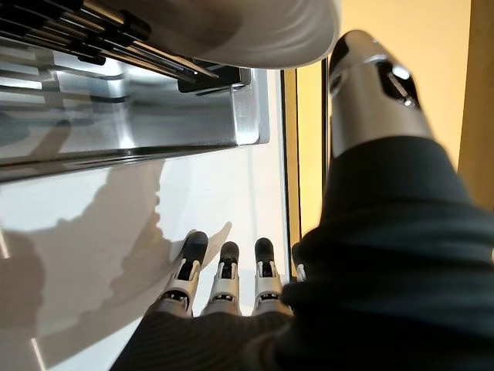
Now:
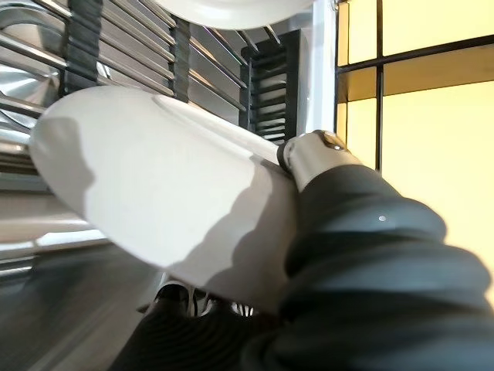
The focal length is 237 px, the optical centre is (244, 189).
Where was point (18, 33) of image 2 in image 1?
out of view
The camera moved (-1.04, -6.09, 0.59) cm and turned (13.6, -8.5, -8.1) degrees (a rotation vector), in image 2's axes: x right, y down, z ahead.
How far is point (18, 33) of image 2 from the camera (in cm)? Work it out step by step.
Match in image 1: out of view, so can't triangulate
Depth by eye ≈ 12.5 cm
